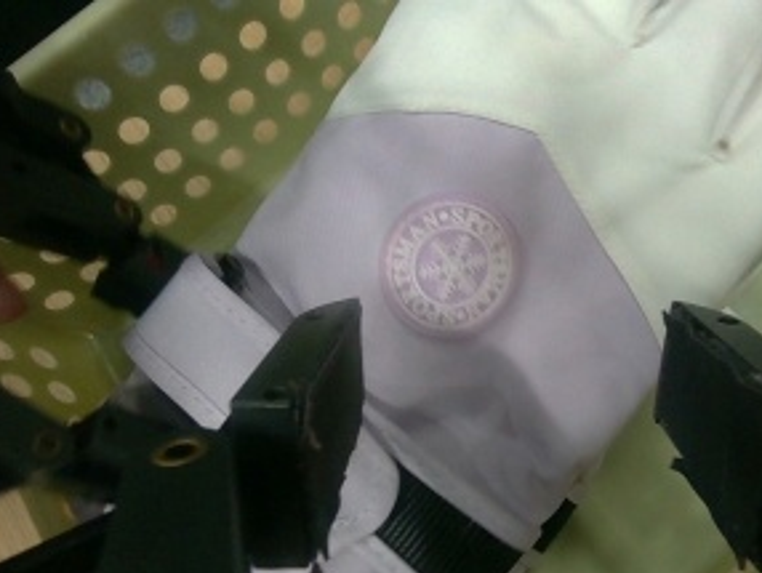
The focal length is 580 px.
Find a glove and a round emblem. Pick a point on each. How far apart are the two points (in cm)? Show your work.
Glove: pixel (571, 153), depth ≈ 11.5 cm
Round emblem: pixel (448, 265), depth ≈ 10.4 cm
Gap across the image ≈ 3.4 cm
Depth gap = 11.5 - 10.4 = 1.1 cm
Distance = √(gap across the image² + depth gap²) = √(3.4² + 1.1²) = 3.6 cm
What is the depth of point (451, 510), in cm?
9.7
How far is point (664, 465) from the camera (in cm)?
16.5
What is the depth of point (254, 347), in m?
0.097
